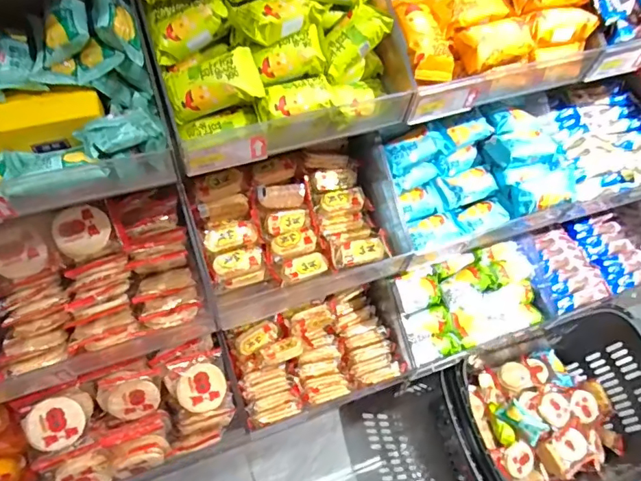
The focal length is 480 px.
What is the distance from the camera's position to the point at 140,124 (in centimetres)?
57.8

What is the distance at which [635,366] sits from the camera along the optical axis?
3.922 feet

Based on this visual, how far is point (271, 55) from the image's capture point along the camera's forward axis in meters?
0.59

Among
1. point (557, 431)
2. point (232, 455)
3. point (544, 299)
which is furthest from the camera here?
point (232, 455)

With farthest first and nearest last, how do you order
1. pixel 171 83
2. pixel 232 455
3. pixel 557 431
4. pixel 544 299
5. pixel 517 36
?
1. pixel 232 455
2. pixel 557 431
3. pixel 544 299
4. pixel 517 36
5. pixel 171 83

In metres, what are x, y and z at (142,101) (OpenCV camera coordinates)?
(-0.235, -0.183, 0.642)

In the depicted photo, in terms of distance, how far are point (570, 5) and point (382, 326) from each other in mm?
590

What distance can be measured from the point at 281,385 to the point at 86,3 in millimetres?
637

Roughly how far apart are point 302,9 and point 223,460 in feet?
3.87

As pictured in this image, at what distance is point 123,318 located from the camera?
0.70 meters

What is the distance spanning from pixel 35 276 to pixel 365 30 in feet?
1.85

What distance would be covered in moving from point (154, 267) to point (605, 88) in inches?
36.53

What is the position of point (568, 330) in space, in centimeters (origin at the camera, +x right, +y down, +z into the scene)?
(64.8, 23.5, 126.8)

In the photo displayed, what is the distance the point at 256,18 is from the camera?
0.56 m

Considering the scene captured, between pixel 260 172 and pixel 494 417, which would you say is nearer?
pixel 260 172

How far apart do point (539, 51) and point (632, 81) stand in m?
0.42

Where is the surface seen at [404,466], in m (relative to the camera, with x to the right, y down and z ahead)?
(0.239, 0.640, 1.373)

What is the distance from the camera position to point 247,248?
2.572 feet

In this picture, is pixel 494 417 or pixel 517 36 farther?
pixel 494 417

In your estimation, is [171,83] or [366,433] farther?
[366,433]

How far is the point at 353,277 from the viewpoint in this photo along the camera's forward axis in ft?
2.66

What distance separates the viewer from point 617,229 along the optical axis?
1038 mm

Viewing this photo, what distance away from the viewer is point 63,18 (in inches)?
21.24
